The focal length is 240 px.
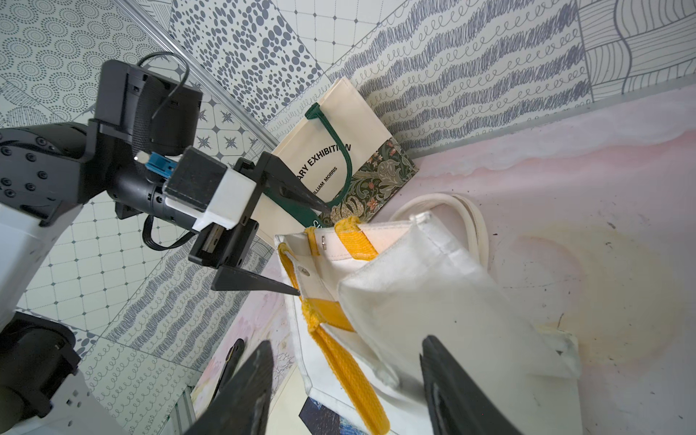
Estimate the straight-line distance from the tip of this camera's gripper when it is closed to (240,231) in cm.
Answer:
19.8

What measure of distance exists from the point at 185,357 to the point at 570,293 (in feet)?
2.901

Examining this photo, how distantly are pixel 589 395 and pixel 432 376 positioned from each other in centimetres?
23.7

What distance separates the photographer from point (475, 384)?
0.069m

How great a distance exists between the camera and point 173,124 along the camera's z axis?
224 mm

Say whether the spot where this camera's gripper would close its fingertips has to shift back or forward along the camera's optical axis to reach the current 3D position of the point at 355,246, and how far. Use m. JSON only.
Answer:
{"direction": "forward", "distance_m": 0.110}

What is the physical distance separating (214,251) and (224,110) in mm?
733

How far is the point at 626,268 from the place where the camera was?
239mm

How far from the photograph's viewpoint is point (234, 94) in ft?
2.579

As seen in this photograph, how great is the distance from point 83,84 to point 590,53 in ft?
3.369

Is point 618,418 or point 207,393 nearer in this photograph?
point 618,418

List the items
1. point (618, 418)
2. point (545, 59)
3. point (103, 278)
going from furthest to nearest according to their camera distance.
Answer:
point (103, 278)
point (545, 59)
point (618, 418)

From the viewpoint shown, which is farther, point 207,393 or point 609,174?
point 207,393

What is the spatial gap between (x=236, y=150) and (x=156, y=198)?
2.146 ft

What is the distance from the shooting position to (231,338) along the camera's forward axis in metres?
0.695

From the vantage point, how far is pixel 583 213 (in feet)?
0.949

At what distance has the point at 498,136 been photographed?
1.537ft

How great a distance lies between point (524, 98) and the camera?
41.8cm

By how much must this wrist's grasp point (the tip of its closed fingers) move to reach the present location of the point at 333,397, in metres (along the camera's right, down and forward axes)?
(-0.016, 0.197, 0.254)

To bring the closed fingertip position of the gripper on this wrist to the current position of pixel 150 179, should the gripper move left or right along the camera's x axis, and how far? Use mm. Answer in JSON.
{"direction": "left", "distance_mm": 181}

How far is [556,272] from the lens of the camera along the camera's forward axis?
275mm

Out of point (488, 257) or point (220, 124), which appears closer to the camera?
point (488, 257)

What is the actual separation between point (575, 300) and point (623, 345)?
1.76 inches

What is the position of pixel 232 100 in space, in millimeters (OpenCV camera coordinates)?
(-367, -345, 800)

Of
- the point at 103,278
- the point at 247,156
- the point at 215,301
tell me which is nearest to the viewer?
the point at 103,278

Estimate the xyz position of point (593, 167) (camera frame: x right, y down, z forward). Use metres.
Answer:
(0.319, -0.054, 0.310)

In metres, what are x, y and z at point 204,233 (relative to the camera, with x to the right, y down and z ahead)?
(-0.126, 0.018, 0.219)
